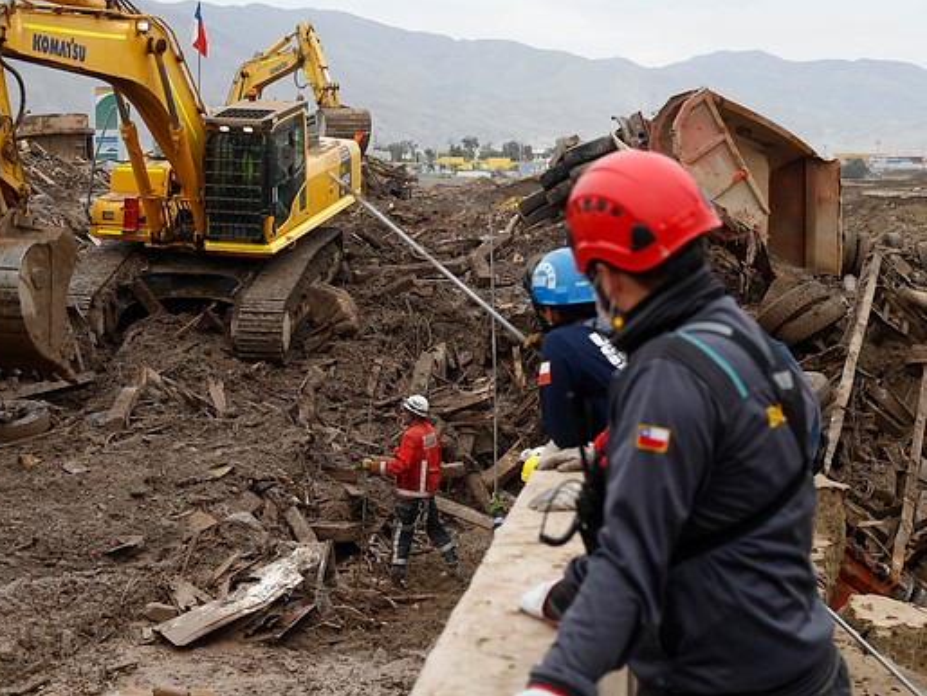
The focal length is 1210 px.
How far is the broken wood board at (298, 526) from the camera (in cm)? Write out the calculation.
Opposite edges: (288, 506), (309, 543)
True size ≈ 31.4 cm
Apparent size = √((309 - 288)² + (543 - 506)²) = 43 px
Distance = focal length × true size / apparent size = 1210 × 31.4 / 43 = 883.6 cm
